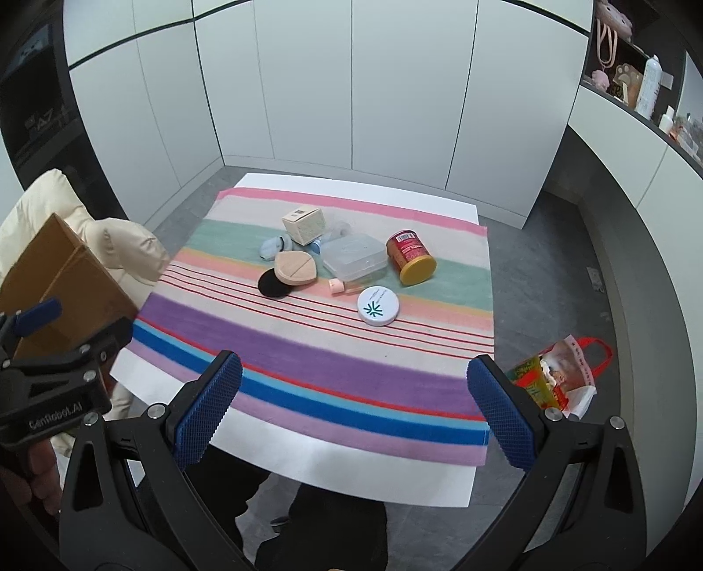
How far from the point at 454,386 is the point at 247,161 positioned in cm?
162.2

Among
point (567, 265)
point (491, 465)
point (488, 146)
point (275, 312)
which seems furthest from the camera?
point (567, 265)

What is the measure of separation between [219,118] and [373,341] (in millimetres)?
1580

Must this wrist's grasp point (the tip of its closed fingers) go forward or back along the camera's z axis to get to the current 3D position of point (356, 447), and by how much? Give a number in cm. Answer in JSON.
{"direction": "forward", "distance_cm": 13.0}

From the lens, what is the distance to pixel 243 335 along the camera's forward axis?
0.343 meters

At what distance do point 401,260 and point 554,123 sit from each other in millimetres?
988

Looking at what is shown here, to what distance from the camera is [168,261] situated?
1.465 ft

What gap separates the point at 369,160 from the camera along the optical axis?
1.208 metres

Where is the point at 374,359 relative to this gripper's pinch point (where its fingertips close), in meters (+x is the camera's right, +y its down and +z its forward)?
(0.026, 0.066, 0.198)

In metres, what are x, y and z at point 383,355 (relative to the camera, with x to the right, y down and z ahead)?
(0.039, 0.099, 0.330)

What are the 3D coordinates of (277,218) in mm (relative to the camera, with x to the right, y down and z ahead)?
(-142, -111, 490)

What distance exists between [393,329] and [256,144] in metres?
1.409

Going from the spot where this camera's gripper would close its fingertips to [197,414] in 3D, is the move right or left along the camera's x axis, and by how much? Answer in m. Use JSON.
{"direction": "left", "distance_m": 0.051}

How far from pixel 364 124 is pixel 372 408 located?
1.137 meters

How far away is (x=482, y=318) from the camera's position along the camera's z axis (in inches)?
14.14

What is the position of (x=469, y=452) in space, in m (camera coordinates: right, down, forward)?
(0.136, 0.206, 0.246)

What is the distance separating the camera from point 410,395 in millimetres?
296

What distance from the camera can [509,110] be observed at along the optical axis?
0.770 m

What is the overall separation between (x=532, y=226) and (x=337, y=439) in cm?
139.7

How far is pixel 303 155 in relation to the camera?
1.304 meters

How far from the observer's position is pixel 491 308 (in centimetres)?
36.8

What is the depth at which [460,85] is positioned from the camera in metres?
0.780

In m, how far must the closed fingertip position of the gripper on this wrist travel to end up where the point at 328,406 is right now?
0.199

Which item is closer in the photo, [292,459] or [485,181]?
[292,459]

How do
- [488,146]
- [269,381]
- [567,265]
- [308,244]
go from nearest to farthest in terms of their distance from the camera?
[269,381], [308,244], [488,146], [567,265]

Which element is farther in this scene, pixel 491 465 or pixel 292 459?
pixel 491 465

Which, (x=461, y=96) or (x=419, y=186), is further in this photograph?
(x=419, y=186)
